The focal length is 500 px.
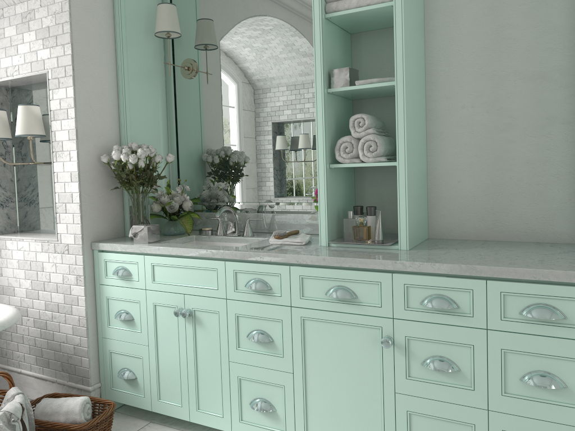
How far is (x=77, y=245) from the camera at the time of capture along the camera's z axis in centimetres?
319

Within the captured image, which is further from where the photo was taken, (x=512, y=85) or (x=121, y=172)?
(x=121, y=172)

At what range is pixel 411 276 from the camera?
2248 millimetres

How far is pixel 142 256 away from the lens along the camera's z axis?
9.94 ft

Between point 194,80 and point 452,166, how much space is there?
1.94m

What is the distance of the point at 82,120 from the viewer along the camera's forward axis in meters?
3.18

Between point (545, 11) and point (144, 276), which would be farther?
point (144, 276)

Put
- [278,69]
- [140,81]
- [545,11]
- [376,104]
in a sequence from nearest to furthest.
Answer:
[545,11] < [376,104] < [278,69] < [140,81]

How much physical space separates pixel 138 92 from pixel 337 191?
165 cm

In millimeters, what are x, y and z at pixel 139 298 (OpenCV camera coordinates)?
(-911, 639, 3062)

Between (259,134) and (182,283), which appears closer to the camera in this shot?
(182,283)

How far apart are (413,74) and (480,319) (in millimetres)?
1287

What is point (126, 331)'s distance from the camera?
3.13m

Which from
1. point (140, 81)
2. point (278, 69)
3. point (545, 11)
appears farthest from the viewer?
point (140, 81)

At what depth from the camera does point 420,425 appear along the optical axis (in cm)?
228

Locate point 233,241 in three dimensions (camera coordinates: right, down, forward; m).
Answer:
(-0.35, 0.31, 3.29)

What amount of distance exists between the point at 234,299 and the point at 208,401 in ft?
2.15

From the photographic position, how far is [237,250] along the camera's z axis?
8.90 feet

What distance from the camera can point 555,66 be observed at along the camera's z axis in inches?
101

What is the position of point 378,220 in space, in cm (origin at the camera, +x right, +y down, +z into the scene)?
(48, 14, 263)

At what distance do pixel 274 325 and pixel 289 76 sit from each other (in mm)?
1616

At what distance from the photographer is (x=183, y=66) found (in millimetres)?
3663

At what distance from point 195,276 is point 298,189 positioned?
906 mm
